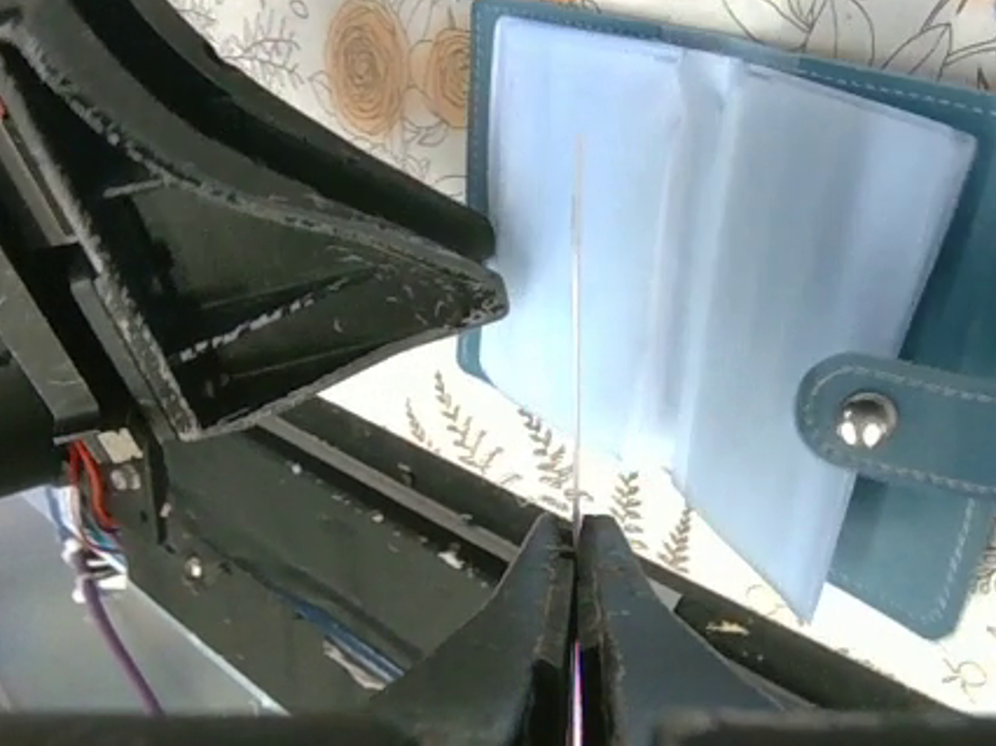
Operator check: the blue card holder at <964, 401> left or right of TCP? Right.
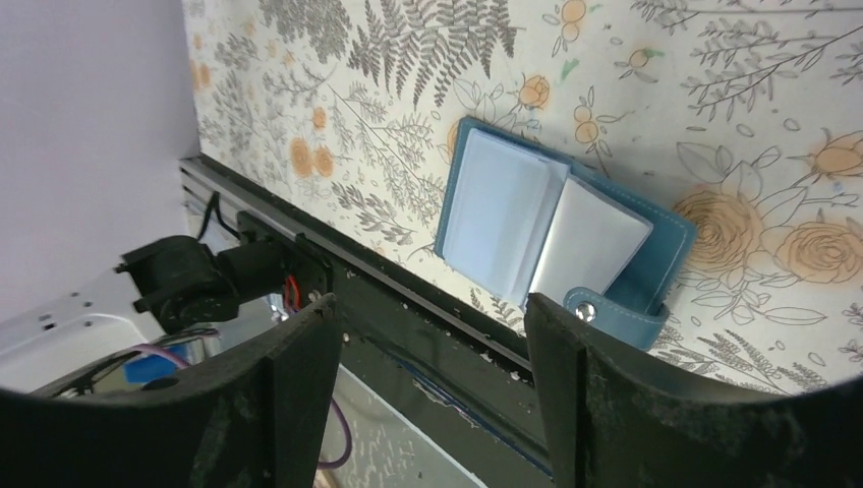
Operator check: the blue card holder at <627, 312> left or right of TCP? Right.
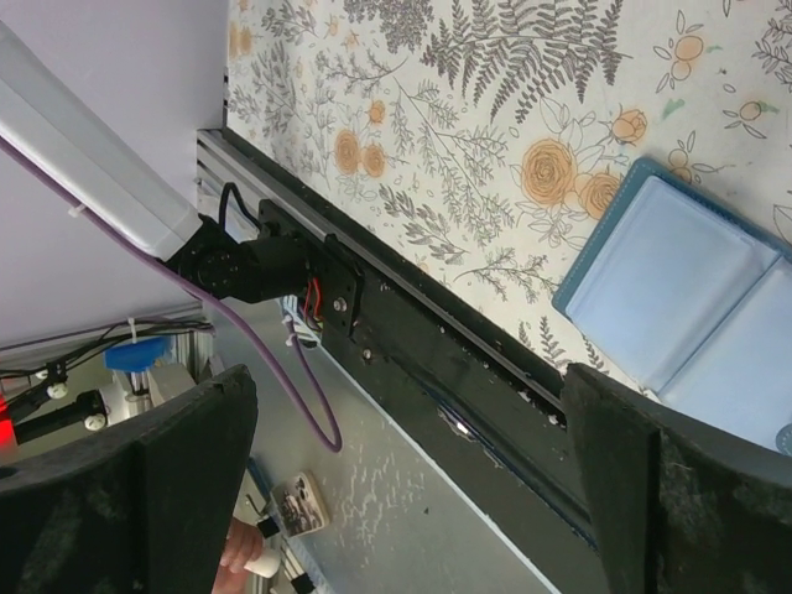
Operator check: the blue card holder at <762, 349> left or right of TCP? Right.
